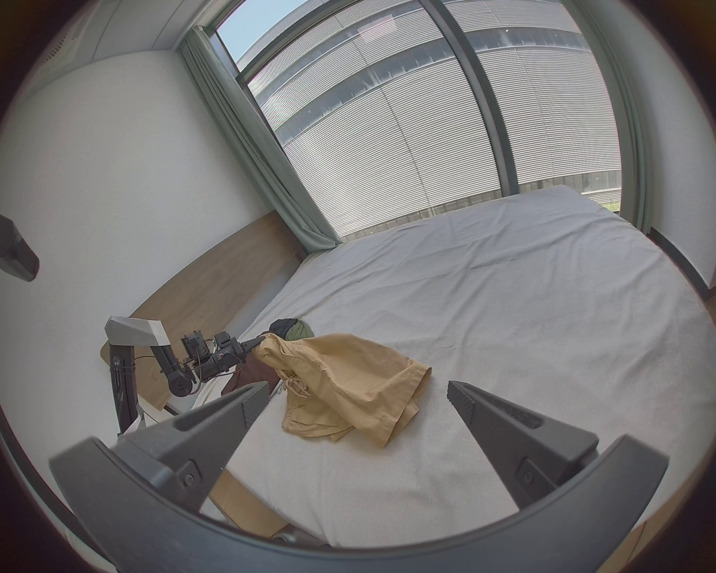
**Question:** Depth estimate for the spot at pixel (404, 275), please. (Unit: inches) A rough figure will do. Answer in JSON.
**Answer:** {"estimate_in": 30}

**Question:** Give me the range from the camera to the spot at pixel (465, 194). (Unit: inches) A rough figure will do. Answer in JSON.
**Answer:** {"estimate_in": 44}

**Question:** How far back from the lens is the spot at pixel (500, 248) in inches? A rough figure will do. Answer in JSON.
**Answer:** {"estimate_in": 24}

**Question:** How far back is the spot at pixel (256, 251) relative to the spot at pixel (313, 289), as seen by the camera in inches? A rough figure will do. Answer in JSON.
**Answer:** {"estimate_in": 8}

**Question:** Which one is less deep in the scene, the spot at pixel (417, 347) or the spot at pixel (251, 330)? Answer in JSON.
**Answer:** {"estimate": "spot at pixel (417, 347)"}

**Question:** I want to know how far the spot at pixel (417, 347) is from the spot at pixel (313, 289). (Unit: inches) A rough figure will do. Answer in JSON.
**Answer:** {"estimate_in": 27}

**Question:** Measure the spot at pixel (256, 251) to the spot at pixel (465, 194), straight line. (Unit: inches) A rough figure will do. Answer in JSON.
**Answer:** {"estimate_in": 58}

